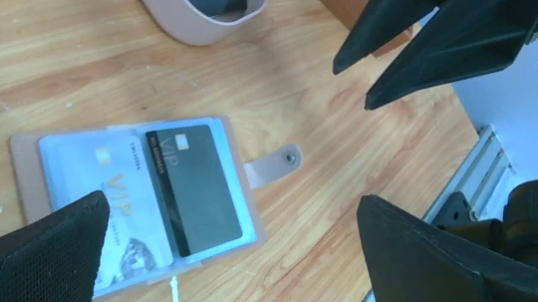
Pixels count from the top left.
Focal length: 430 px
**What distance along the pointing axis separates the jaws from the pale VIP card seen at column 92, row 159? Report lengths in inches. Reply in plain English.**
The forward distance from the fingertips along the gripper's axis to the pale VIP card seen at column 92, row 159 is 3.1 inches.

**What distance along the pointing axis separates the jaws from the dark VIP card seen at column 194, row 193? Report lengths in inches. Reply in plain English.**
The forward distance from the fingertips along the gripper's axis to the dark VIP card seen at column 194, row 193 is 3.3 inches.

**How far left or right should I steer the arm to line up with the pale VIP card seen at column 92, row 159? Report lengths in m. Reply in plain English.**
For the fingers to line up with the pale VIP card seen at column 92, row 159, the hand should shift 0.087 meters to the left.

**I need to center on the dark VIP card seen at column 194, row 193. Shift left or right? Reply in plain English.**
Compared with the jaws, the dark VIP card seen at column 194, row 193 is off to the left.

